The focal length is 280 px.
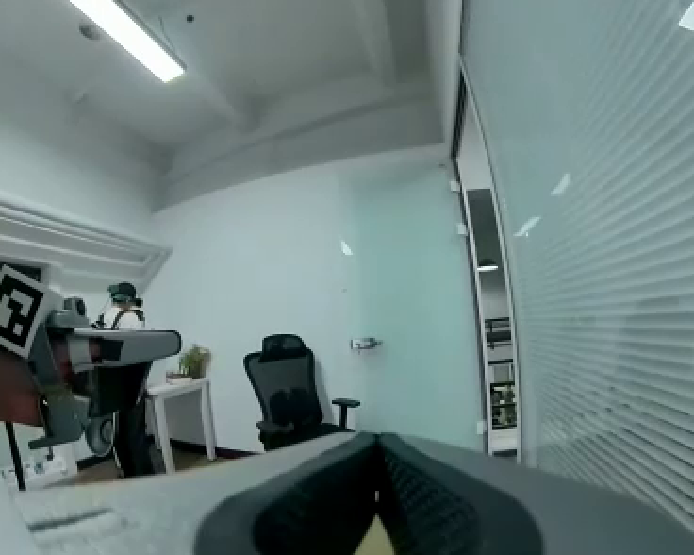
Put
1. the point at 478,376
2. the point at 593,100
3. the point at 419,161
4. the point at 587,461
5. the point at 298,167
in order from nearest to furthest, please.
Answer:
1. the point at 593,100
2. the point at 587,461
3. the point at 478,376
4. the point at 419,161
5. the point at 298,167

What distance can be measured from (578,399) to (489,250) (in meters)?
1.816

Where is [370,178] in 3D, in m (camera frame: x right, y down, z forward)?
(0.184, -0.815, 2.262)

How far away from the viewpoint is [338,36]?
6.966ft

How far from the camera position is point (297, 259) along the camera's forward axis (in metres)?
2.360

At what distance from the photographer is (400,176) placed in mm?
2185

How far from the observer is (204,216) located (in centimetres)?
277.8

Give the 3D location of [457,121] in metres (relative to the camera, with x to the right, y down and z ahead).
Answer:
(0.709, -1.047, 1.671)

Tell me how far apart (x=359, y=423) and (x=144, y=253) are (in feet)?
9.210

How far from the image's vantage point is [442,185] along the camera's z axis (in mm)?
2067

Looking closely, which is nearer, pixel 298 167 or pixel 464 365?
pixel 464 365

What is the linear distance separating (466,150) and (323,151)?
4.088 ft

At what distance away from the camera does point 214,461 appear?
2.331 meters

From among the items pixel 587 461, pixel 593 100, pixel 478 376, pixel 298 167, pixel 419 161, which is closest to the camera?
pixel 593 100

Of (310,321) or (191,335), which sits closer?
(310,321)

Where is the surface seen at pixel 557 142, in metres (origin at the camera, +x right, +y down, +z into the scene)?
(0.486, -0.329, 0.530)

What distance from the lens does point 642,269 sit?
1.026 feet

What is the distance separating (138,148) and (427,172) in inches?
126.01

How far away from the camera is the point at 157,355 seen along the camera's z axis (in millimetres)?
247

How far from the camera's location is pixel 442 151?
6.954ft

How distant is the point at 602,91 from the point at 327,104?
2701 millimetres

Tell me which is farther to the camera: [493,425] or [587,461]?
[493,425]

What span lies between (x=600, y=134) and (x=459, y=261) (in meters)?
1.620
